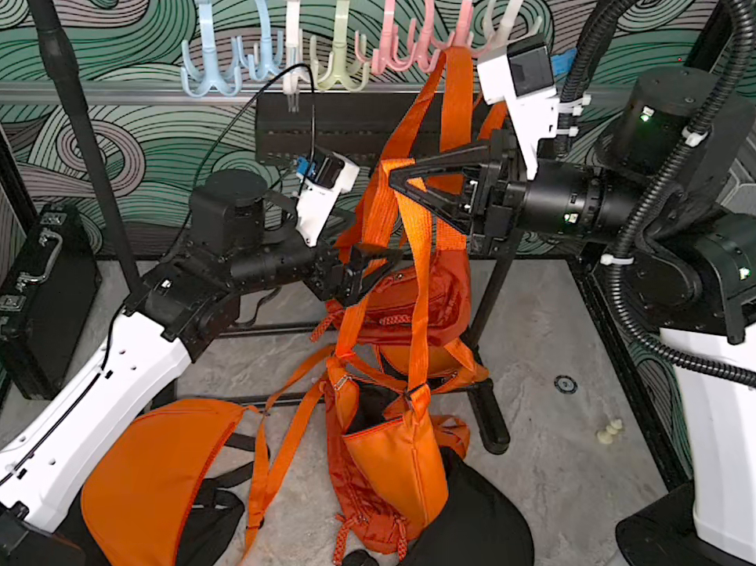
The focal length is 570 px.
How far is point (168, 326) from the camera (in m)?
0.487
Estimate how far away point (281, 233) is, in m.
0.586
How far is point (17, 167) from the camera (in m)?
1.102
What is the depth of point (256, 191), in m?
0.510
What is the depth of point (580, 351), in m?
1.095
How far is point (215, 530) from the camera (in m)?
0.858
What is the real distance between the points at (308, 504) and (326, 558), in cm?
8.6
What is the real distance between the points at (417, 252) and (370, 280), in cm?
11.4
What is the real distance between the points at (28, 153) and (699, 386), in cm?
110.9
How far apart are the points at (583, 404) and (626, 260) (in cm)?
71.2
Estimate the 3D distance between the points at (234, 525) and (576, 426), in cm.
60.4
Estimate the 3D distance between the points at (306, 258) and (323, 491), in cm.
47.9
